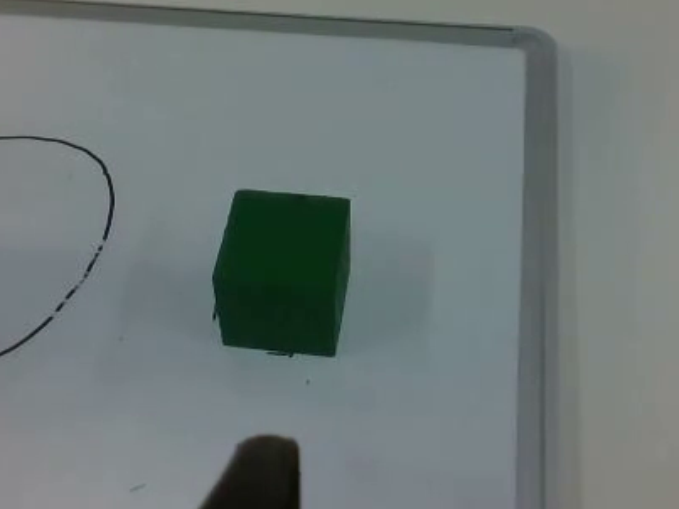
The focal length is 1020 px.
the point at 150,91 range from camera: 0.545 meters.
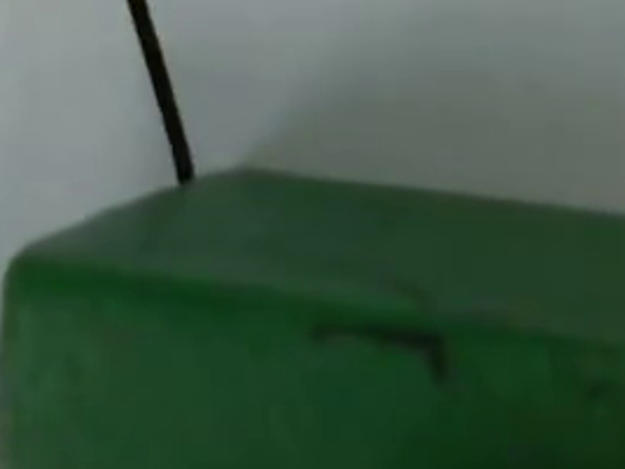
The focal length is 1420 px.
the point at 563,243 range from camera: 0.118 meters.
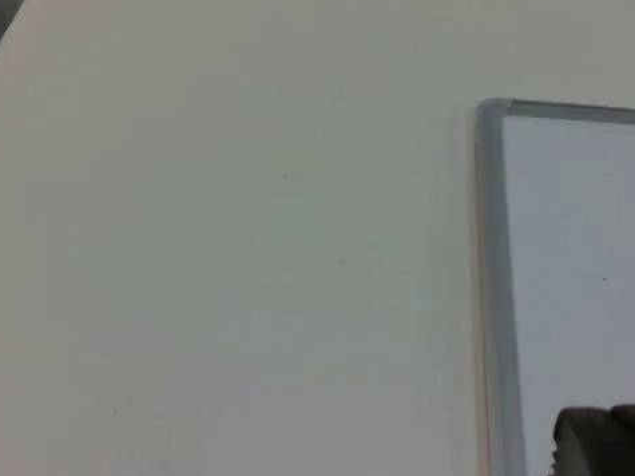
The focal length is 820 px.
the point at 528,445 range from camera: 0.429 meters.
